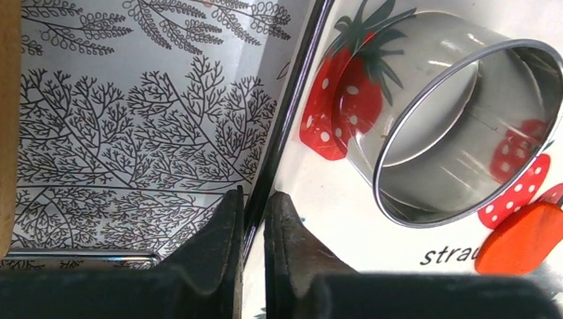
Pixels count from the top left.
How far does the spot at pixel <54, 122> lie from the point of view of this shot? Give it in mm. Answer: ~116 mm.
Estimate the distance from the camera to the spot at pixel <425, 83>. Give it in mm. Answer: ~122 mm.
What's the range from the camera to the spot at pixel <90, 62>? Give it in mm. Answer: ~110 mm.
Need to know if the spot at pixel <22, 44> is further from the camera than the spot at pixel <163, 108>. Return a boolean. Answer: False
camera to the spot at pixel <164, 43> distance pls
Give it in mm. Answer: ~115 mm.
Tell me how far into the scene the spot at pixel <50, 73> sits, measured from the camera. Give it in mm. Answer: ~108 mm.
